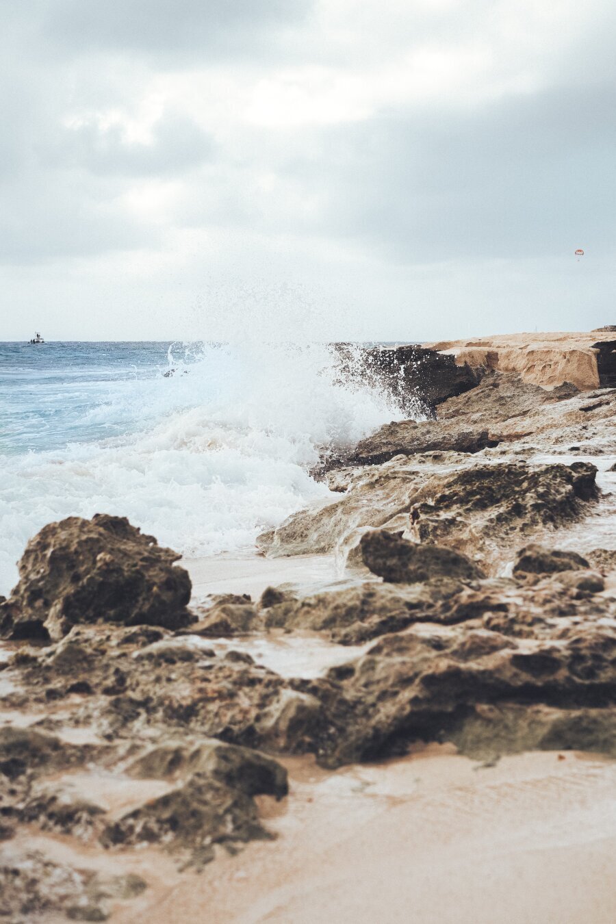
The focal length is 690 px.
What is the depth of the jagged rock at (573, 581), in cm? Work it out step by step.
Opposite edges: (549, 581), (604, 581)
True span ≈ 21.6 cm
Apparent span = 604 − 549 = 55 px
Distance from the camera = focal length × true span ÷ apparent span = 690 × 21.6 ÷ 55 = 271.0 cm
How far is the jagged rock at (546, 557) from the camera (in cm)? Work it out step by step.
Opposite edges: (514, 564), (589, 564)
True span ≈ 32.6 cm
Apparent span = 589 − 514 = 75 px
Distance from the camera = focal length × true span ÷ apparent span = 690 × 32.6 ÷ 75 = 299.9 cm
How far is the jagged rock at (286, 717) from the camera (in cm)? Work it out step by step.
Opposite edges: (257, 724), (324, 723)
True span ≈ 19.9 cm
Apparent span = √((324 − 257)² + (724 − 723)²) = 67 px
Distance from the camera = focal length × true span ÷ apparent span = 690 × 19.9 ÷ 67 = 204.9 cm
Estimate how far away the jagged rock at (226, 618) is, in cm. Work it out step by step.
Opposite edges: (189, 627), (256, 627)
True span ≈ 26.7 cm
Apparent span = 256 − 189 = 67 px
Distance from the camera = focal length × true span ÷ apparent span = 690 × 26.7 ÷ 67 = 275.0 cm
